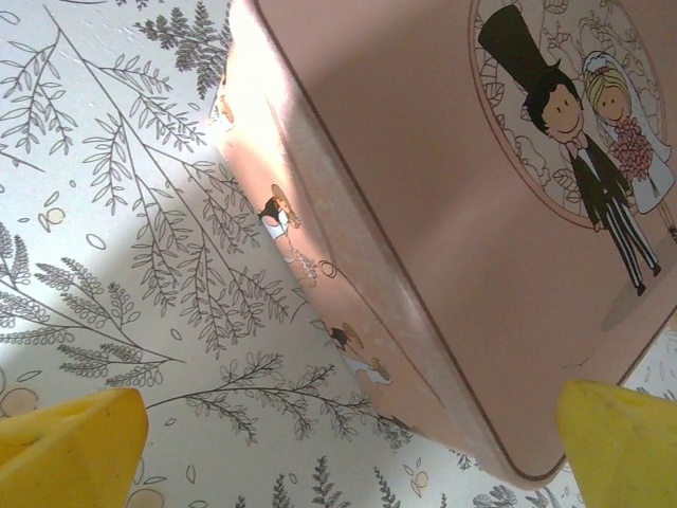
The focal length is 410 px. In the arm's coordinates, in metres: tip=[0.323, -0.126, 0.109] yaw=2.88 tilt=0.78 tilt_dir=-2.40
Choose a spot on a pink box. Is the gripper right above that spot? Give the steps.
Pink box: pixel (455, 243)
Going straight down, the gripper lands at: (247, 371)
Error right in the image ≈ 0.041 m
Error up in the image ≈ 0.042 m
Image right, in the arm's axes = (cos(yaw), sin(yaw)) = (cos(2.88), sin(2.88)) = (-0.966, 0.259)
Image up, in the arm's axes = (-sin(yaw), cos(yaw)) = (-0.259, -0.966)
Move = error right × image right + error up × image up = 0.041 × (-0.966, 0.259) + 0.042 × (-0.259, -0.966) = (-0.050, -0.030) m
New position = tip + move = (0.323, -0.126) + (-0.050, -0.030) = (0.273, -0.156) m
Distance to move = √((-0.050)² + (-0.030)²) = 0.058 m
Lined up (within 0.02 m)? 0.058 ≥ 0.02, so no
